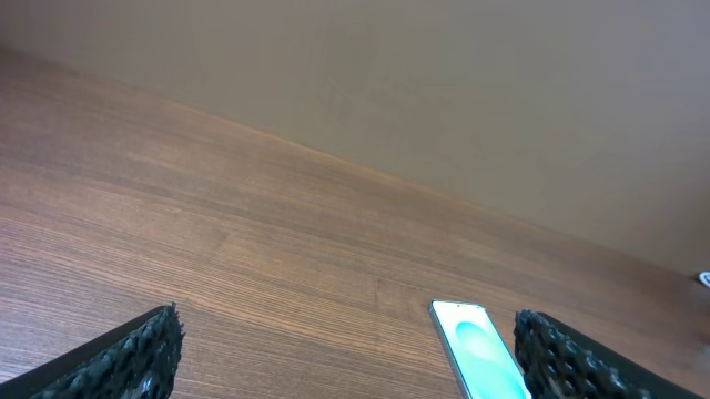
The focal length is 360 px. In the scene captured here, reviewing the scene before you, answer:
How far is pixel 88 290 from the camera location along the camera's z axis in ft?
0.852

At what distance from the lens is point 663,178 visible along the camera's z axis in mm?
632

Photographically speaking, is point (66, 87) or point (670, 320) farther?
point (670, 320)

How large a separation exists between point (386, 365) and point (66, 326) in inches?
9.12

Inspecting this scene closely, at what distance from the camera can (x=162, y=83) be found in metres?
0.566

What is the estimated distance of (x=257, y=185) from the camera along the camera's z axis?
1.505 feet

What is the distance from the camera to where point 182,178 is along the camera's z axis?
1.368 ft

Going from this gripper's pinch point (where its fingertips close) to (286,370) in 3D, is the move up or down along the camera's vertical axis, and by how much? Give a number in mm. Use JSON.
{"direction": "down", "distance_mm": 91}

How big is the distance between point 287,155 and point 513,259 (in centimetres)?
37.5

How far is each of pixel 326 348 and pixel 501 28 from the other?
19.34 inches

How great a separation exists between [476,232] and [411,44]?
30.2 cm

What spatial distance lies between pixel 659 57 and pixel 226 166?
2.122 feet

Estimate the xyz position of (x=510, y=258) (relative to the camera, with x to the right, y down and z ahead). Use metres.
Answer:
(0.230, 0.086, 0.532)

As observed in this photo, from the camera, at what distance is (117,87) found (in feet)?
1.815

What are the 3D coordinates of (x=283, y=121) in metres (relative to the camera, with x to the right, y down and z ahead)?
(-0.120, -0.131, 0.594)

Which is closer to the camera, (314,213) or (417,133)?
(314,213)

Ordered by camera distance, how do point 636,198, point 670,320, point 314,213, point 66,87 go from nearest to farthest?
point 314,213
point 66,87
point 670,320
point 636,198

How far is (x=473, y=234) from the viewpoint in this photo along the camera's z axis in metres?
0.555

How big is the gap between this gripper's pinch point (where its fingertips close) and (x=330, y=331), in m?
0.226

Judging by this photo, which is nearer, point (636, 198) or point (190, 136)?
point (190, 136)

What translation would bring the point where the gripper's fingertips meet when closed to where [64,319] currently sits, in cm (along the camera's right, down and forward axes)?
(-19.3, 4.6, 14.2)

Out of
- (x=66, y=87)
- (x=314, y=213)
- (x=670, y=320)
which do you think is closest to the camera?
(x=314, y=213)

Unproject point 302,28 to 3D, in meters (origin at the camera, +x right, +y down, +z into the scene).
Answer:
(-0.078, -0.251, 0.521)

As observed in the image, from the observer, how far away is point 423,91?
1.849 feet

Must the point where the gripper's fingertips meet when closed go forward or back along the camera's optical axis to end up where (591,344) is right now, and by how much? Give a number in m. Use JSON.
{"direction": "back", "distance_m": 0.021}

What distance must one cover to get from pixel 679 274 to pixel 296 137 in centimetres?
81.9

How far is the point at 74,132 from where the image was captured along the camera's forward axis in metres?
0.418
